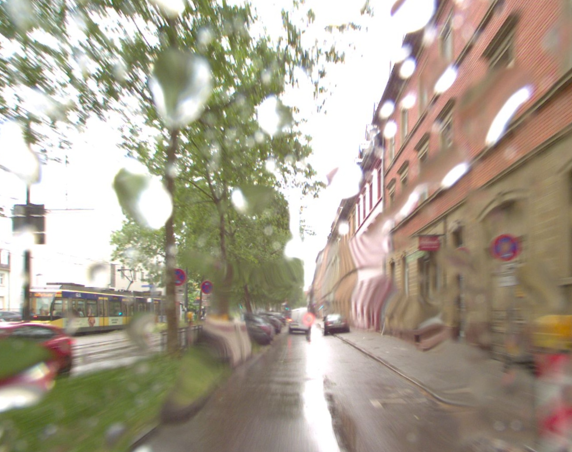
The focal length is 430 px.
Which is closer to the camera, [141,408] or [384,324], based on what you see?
[141,408]

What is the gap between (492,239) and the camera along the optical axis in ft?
29.9

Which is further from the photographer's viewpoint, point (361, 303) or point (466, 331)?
point (361, 303)

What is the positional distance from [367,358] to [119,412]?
9384mm

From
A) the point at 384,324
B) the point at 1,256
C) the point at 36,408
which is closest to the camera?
the point at 36,408

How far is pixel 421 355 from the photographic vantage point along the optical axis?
494 inches

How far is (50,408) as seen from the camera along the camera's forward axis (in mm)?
4886

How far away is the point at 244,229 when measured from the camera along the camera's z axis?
27.2m

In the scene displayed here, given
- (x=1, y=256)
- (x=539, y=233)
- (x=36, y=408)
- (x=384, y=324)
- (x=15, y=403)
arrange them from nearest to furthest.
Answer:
(x=36, y=408), (x=15, y=403), (x=539, y=233), (x=384, y=324), (x=1, y=256)

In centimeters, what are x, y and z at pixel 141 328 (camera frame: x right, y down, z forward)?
(-1124, 786, 3220)

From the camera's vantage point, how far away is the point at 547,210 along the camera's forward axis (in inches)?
345

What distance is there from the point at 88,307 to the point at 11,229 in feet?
91.9

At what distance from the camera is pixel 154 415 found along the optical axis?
18.0 ft

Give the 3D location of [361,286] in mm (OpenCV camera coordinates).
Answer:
(5864, 4744, 33103)

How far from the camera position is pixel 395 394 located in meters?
7.59

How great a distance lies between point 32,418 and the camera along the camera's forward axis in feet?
15.4

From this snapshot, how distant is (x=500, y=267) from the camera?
8.98 metres

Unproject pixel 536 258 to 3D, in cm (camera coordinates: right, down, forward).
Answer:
(522, 71, 900)

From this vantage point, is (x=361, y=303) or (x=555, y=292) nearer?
(x=555, y=292)

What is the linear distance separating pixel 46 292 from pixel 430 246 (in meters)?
22.4

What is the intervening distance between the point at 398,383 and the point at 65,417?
6416 mm

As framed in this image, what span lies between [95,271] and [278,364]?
138 feet

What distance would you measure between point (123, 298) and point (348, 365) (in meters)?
27.9
